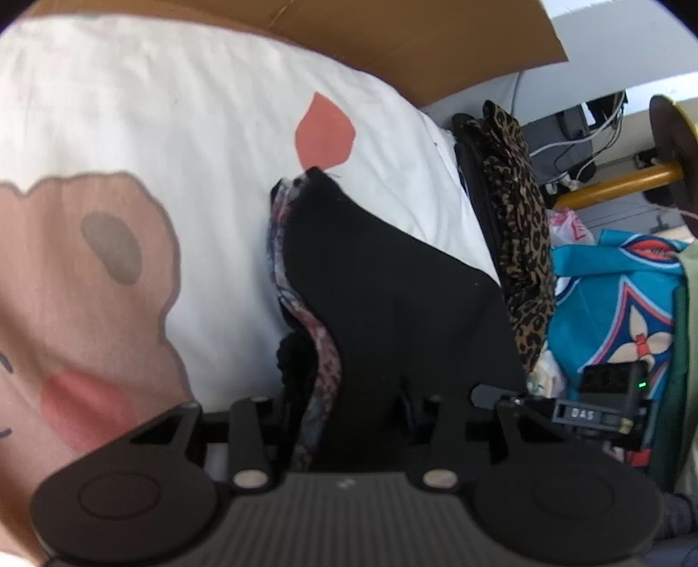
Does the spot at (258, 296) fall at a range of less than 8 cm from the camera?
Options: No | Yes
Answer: No
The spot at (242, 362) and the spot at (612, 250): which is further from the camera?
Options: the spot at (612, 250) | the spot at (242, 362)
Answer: the spot at (612, 250)
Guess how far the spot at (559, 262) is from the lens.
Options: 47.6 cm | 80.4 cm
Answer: 47.6 cm
